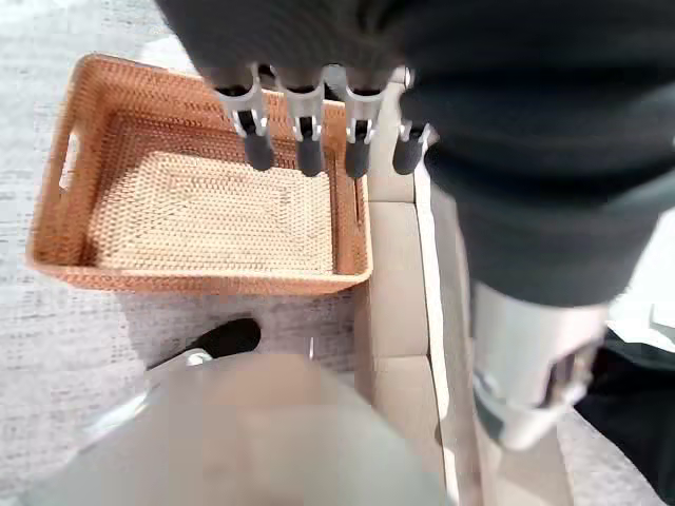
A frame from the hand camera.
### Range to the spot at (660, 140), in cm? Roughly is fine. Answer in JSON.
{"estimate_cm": 5}

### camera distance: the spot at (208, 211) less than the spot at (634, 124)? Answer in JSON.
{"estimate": false}

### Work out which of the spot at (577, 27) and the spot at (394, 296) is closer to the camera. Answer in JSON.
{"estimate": "spot at (577, 27)"}

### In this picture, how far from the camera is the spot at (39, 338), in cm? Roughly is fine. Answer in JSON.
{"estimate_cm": 51}

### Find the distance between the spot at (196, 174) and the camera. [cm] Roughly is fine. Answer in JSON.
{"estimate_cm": 52}

